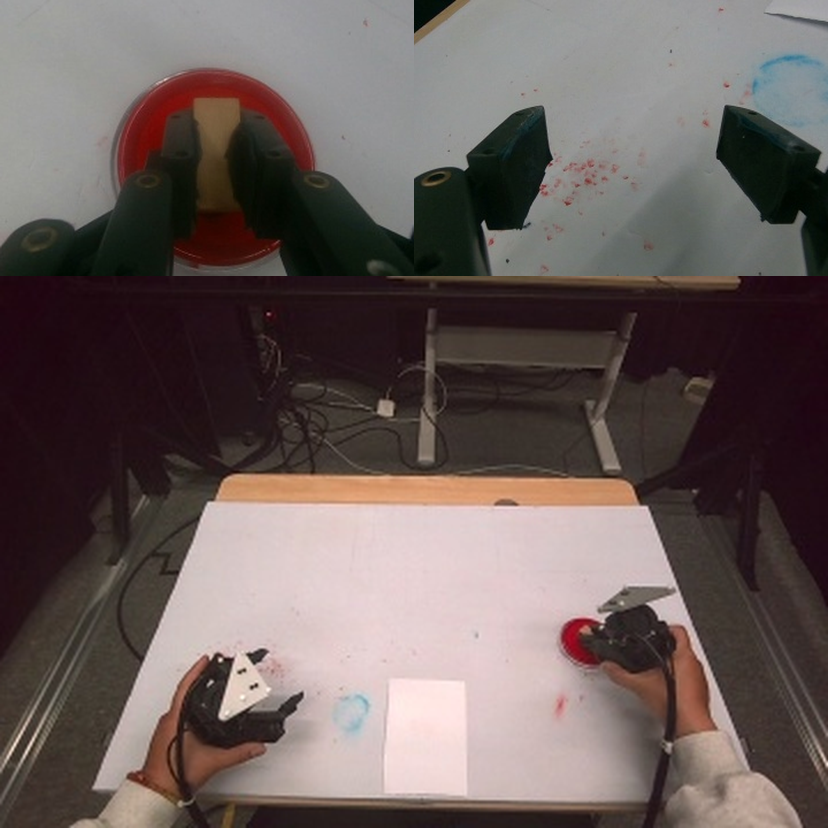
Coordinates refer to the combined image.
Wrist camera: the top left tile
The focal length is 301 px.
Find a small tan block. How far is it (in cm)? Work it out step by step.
Location: (216, 151)
Opposite edges: (217, 98), (217, 211)
Size in pixels = 211 − 98 = 113 px
Physical size ≈ 3.7 cm
Depth = focal length × physical size / size in pixels = 301 × 3.7 / 113 = 9.9 cm
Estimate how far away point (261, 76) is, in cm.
14.5
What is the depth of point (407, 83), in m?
0.154
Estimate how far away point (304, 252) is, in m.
0.067
